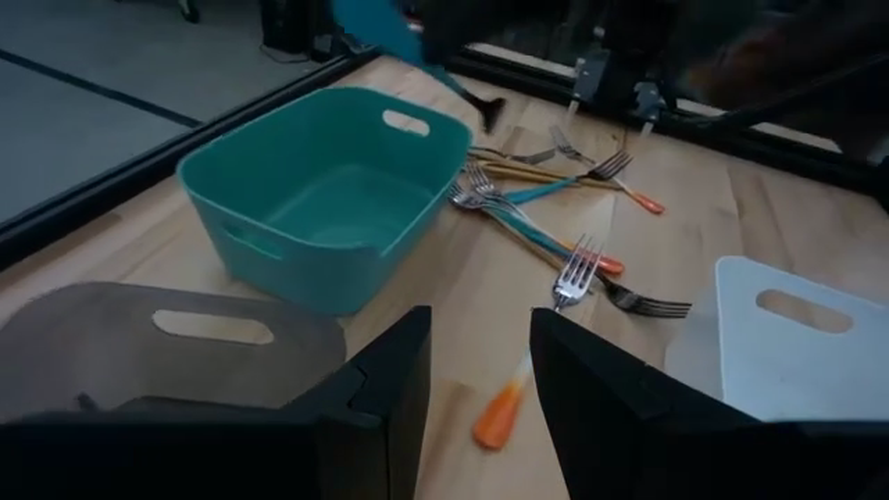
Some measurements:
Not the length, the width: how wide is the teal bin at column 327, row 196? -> Approx. 23.5 cm.
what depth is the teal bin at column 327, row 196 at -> Approx. 40.7 cm.
